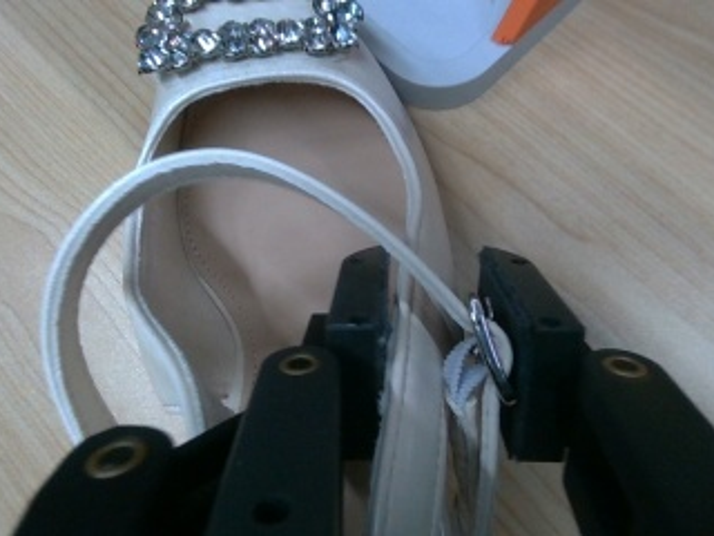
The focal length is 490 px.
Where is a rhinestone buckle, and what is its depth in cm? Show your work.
Position in the image: (175, 45)
Opposite edges: (137, 36), (355, 36)
Size in the image = 355 - 137 = 218 px
Real size ≈ 5.1 cm
Depth = focal length · real size / size in the image = 490 · 5.1 / 218 = 11.5 cm
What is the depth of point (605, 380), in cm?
6.8
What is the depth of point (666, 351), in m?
0.138
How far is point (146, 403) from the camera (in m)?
0.138
